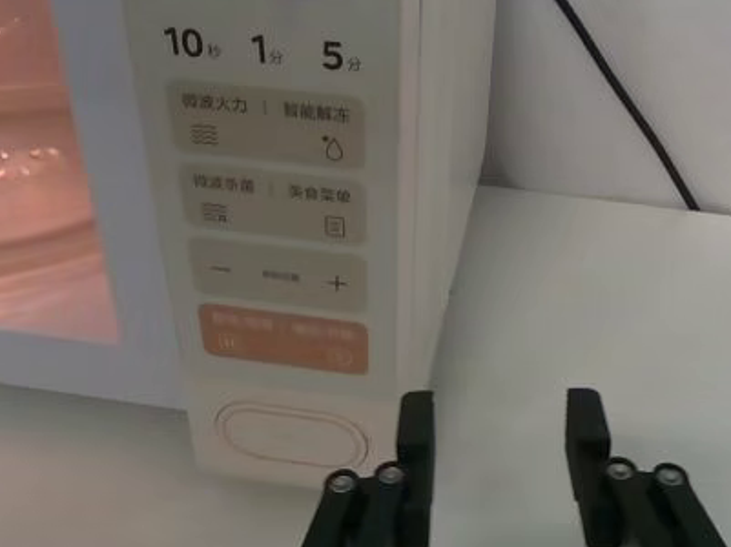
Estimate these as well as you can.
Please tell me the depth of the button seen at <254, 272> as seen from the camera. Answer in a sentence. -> From where the picture was taken, the button seen at <254, 272> is about 232 millimeters away.
